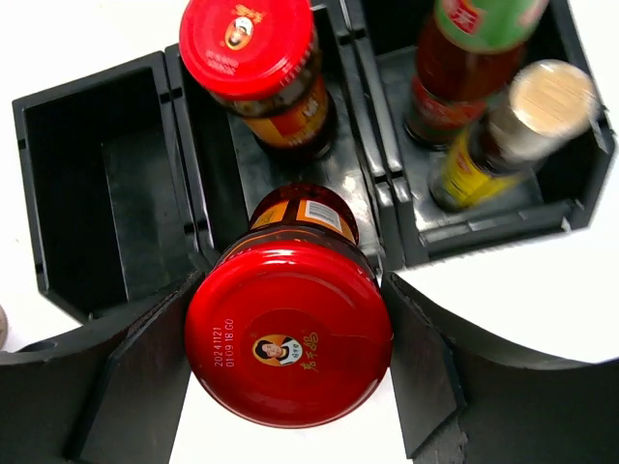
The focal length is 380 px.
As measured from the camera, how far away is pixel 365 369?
112mm

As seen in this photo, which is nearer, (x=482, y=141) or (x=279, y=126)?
(x=482, y=141)

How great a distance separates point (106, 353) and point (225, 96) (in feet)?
0.457

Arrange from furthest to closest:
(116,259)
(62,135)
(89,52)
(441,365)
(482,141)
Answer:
(89,52), (116,259), (62,135), (482,141), (441,365)

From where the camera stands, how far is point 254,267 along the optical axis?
11.1cm

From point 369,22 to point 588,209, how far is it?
18.4 centimetres

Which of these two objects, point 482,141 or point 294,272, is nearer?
point 294,272

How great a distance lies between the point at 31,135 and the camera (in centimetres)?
26.6

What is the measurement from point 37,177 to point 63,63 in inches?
6.36

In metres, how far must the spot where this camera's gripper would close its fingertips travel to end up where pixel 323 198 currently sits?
0.056

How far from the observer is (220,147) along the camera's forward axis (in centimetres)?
28.3

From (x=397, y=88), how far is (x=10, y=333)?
0.403 metres

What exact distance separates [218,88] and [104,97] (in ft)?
0.472

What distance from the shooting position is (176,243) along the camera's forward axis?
1.056 ft

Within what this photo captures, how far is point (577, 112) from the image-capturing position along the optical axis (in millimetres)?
133

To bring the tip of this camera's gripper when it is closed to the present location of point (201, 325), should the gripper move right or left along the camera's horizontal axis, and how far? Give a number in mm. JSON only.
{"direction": "left", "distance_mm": 26}

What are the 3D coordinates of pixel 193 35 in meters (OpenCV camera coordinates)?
(-0.055, -0.096, 0.179)

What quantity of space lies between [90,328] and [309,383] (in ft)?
0.204

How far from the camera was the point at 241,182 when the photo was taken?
0.313m

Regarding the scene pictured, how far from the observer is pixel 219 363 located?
0.115m

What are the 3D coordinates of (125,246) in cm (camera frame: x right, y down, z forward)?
(-16.1, 0.8, 32.9)

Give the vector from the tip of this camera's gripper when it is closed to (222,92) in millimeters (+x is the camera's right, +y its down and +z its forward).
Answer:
(-34, -85, 27)

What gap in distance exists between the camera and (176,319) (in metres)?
0.104

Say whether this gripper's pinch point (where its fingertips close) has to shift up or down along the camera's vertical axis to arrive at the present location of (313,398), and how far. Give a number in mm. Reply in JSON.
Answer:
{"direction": "down", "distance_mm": 33}

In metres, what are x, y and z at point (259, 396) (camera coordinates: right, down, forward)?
(-0.016, 0.049, 0.117)

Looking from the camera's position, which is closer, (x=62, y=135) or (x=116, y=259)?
(x=62, y=135)

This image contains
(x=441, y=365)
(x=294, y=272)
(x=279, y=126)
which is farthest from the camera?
(x=279, y=126)
